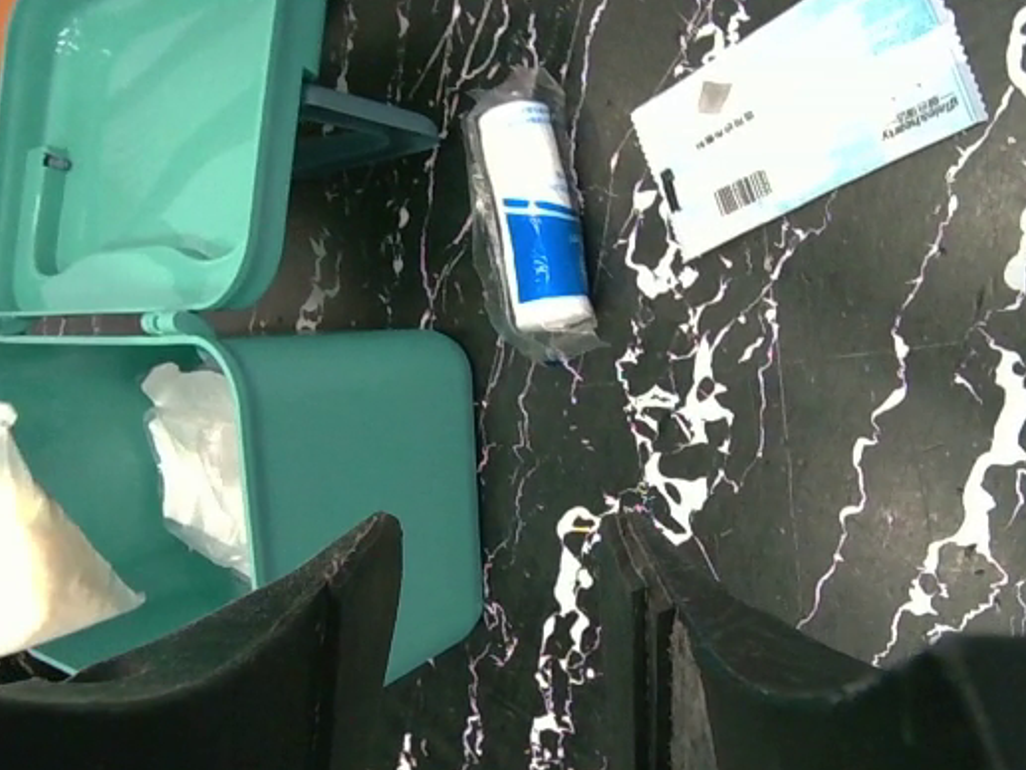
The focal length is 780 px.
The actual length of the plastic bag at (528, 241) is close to 10.3 centimetres.
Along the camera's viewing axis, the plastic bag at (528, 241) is 28.8 centimetres out.
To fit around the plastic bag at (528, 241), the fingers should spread 4.1 centimetres.
